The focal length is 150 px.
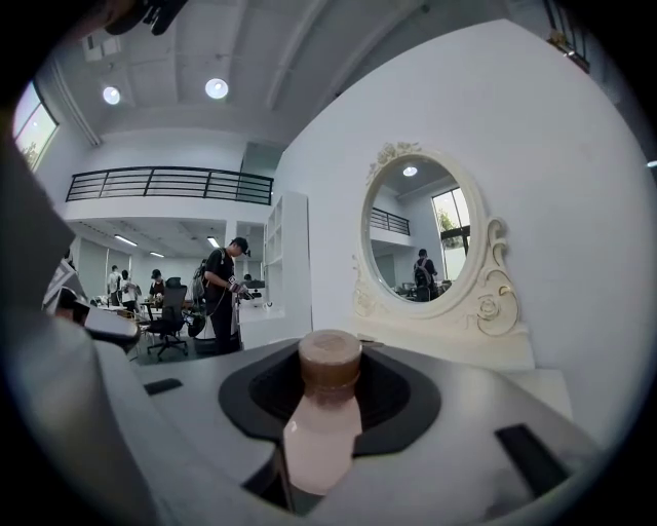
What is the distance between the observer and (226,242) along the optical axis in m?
2.866

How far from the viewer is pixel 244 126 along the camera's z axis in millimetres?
3227

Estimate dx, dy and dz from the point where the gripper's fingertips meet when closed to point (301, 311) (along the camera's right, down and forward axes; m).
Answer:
(-0.245, 0.394, 1.213)

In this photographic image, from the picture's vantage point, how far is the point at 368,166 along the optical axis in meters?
0.744

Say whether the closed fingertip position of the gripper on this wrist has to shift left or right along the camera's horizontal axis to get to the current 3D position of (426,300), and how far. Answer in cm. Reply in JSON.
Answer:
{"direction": "right", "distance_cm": 34.2}

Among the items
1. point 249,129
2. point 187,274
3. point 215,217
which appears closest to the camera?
point 215,217

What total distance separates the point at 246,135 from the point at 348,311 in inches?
206.10

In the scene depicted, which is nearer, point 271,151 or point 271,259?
point 271,259

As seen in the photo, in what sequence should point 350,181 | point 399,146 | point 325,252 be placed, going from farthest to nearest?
point 325,252, point 350,181, point 399,146

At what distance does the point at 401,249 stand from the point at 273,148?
17.557 ft

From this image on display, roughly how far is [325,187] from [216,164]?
4.110 m

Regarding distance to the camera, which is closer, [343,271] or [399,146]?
[399,146]

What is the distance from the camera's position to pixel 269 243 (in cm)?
182.7

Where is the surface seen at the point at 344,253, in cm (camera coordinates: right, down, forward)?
(8.7, -4.8, 91.5)

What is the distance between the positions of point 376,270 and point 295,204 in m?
1.078

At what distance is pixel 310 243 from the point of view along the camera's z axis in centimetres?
140.6

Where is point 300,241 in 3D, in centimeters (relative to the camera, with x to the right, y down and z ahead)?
(-27.2, -17.8, 140.1)

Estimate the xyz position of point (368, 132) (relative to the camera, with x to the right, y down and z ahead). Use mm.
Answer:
(216, -731, 713)

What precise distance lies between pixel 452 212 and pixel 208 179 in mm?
4432

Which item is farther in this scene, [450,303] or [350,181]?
[350,181]

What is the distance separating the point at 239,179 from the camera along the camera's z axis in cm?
332.0

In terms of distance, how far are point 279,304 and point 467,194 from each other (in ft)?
5.223

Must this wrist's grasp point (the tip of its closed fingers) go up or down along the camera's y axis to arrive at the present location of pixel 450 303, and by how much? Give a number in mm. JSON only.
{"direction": "down", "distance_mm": 75}

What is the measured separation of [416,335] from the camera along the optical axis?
481 millimetres

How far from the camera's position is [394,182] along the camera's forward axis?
60.5 cm

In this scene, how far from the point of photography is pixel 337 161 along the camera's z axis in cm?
100.3

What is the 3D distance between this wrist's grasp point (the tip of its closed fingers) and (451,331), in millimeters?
502
